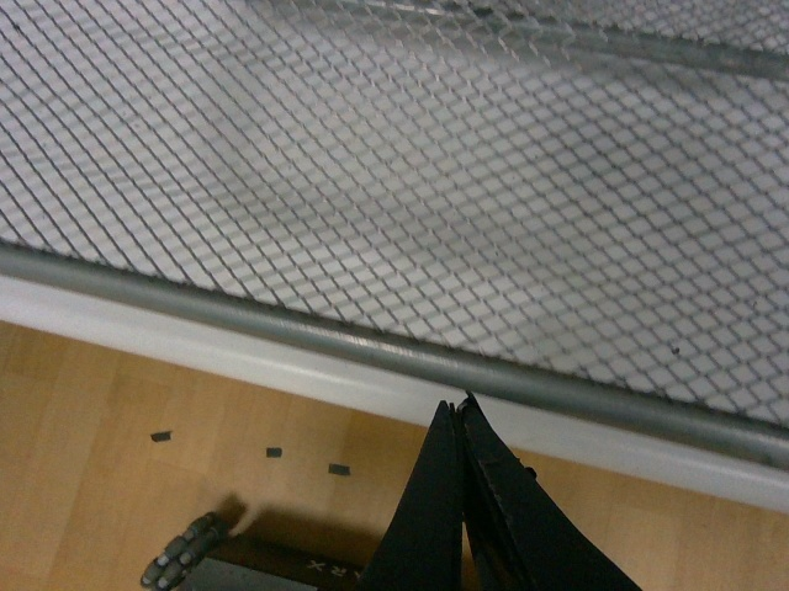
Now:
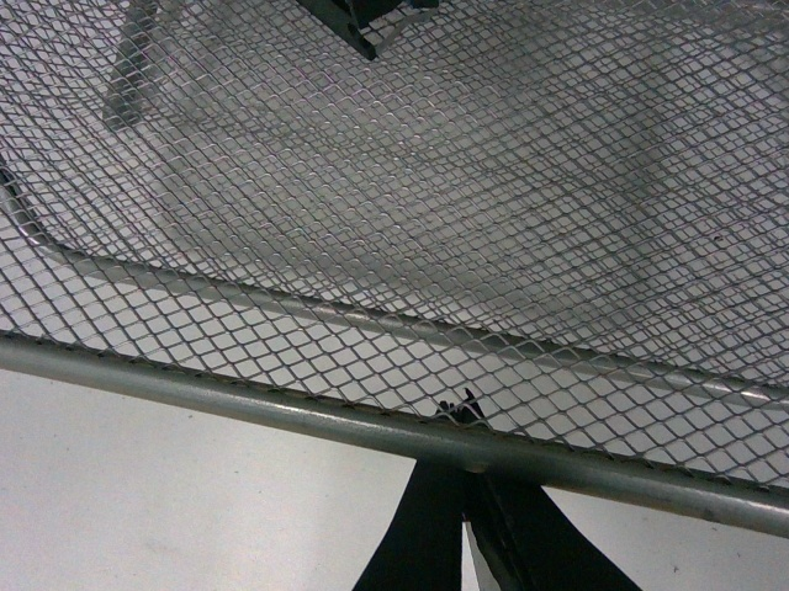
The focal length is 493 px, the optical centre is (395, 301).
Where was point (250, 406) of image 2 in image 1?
moved
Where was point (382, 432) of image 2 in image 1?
moved
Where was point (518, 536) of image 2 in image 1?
on the gripper
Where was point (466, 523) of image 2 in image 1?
on the gripper
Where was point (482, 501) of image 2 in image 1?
on the gripper
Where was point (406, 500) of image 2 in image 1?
on the gripper
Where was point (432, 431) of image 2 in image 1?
on the gripper
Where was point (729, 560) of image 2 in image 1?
out of view
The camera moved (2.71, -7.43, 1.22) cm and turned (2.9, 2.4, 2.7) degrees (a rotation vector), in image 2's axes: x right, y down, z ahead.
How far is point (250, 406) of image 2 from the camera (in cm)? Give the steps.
Same point in image 1: it moved, so can't triangulate
Depth by eye ≈ 7.6 cm
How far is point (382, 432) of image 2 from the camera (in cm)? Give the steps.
Same point in image 1: it moved, so can't triangulate
Depth by eye ≈ 7.7 cm
